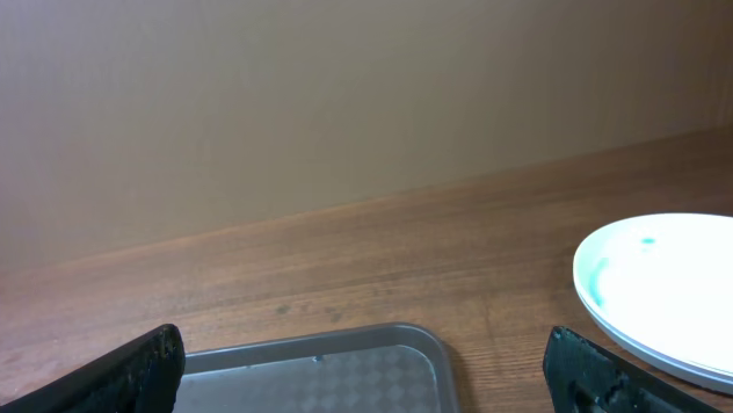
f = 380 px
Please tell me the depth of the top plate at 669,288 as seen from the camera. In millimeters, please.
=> Somewhere near 314 mm.
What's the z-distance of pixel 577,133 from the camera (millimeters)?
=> Maybe 581 mm.
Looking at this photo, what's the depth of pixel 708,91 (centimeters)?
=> Somewhere near 54.9 cm.
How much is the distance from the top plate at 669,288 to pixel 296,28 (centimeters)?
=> My estimate is 51.6 cm.
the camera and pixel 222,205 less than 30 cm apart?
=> Nope
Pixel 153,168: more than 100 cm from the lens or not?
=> Nope
